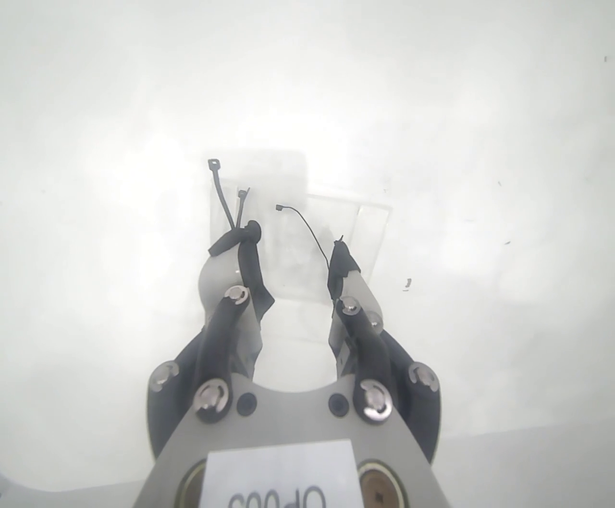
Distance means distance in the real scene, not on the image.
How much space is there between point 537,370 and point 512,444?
112 millimetres

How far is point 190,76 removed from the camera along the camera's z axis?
128mm

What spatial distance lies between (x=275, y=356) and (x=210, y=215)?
137 mm

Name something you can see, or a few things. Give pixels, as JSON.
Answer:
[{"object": "clear plastic holder", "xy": [371, 226]}]

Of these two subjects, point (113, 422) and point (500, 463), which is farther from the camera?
point (500, 463)

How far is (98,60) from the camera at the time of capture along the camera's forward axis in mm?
126

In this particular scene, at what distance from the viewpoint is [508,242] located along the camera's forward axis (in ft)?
0.535

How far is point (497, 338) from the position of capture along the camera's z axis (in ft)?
0.634

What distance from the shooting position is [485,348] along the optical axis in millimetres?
197

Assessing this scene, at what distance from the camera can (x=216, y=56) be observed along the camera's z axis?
12.5 cm

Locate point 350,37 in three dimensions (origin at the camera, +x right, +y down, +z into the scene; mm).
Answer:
(31, -123, 123)

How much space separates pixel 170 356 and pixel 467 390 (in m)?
0.291

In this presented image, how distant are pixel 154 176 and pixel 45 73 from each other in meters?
0.078

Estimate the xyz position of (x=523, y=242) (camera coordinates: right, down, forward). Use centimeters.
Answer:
(17.4, -0.8, 16.3)

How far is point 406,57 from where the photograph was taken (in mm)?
126

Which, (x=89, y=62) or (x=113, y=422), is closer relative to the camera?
(x=89, y=62)

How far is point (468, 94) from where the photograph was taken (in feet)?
0.432

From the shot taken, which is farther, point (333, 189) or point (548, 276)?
point (548, 276)
